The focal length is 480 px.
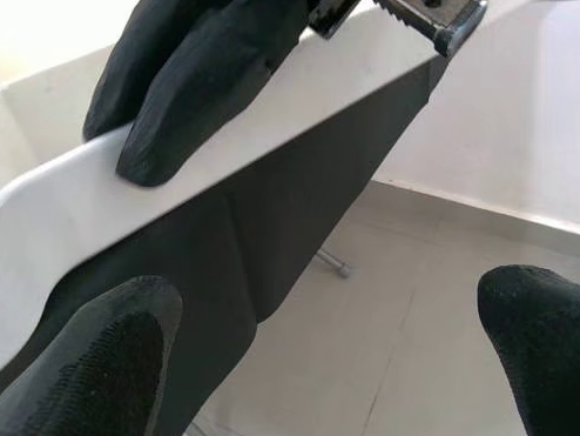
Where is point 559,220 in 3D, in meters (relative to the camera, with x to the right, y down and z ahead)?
(0.545, 0.004, 0.949)

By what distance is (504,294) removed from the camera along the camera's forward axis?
0.292 feet

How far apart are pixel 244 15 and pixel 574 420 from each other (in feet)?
0.389

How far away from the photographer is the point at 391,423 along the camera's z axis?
2.740 ft

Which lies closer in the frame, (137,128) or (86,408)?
(86,408)

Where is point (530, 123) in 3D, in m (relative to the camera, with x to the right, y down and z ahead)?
(0.434, -0.170, 0.855)

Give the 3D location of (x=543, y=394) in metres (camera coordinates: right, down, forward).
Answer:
(0.042, 0.029, 0.077)

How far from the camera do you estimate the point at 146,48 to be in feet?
0.462

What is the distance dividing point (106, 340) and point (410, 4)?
0.370 feet

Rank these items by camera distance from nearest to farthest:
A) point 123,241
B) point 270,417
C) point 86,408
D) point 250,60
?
point 86,408, point 250,60, point 123,241, point 270,417

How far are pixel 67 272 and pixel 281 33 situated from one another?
0.355ft

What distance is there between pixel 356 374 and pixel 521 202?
48.3 cm

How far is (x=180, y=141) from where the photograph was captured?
14.2 centimetres

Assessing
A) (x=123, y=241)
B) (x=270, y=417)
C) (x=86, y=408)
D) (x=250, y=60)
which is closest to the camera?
(x=86, y=408)

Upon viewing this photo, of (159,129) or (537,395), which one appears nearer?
(537,395)

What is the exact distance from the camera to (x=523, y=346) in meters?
0.082

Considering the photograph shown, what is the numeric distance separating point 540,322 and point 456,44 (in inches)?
3.16

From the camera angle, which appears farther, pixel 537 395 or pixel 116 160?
pixel 116 160

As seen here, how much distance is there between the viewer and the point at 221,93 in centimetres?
13.8

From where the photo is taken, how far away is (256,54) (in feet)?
0.441

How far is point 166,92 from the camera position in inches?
5.41

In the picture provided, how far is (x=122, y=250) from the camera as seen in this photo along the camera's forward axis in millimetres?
186
